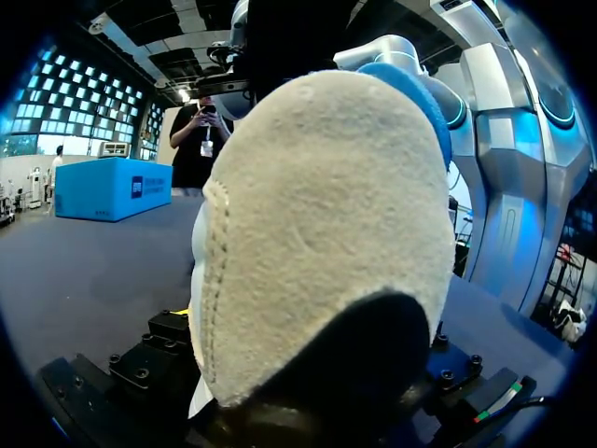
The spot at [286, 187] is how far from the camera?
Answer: About 4.3 cm from the camera.
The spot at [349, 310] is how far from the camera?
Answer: About 3.7 cm from the camera.
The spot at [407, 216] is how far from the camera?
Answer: About 4.2 cm from the camera.
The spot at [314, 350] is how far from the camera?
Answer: About 3.5 cm from the camera.
